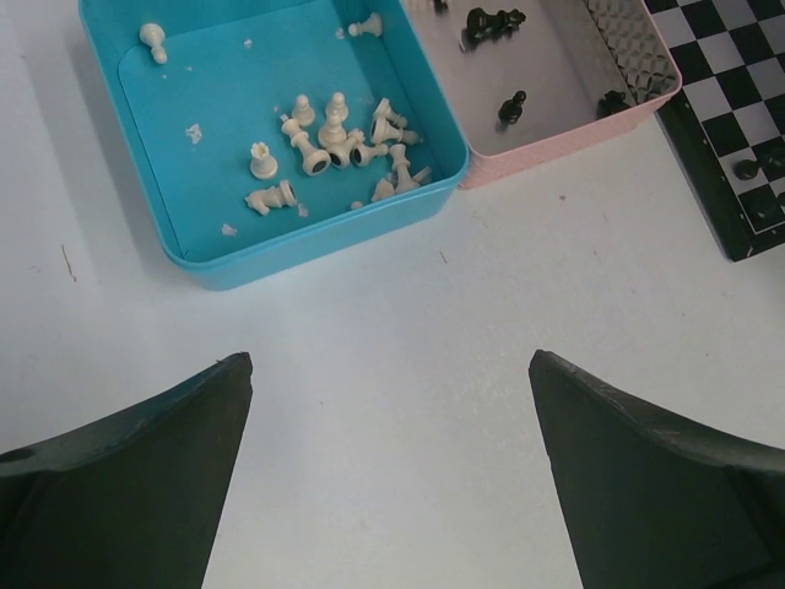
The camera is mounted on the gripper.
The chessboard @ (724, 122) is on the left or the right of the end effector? Right
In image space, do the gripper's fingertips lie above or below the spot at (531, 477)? Above
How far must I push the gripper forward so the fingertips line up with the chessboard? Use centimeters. About 26.0 cm
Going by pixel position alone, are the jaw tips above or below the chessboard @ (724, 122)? Below
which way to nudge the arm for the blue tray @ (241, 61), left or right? Left
